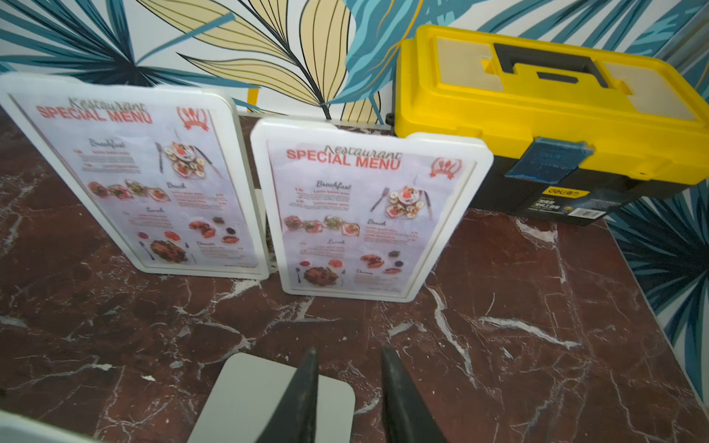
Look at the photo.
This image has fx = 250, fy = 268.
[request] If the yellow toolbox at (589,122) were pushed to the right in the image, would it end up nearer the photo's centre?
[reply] no
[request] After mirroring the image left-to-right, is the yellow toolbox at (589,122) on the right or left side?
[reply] left
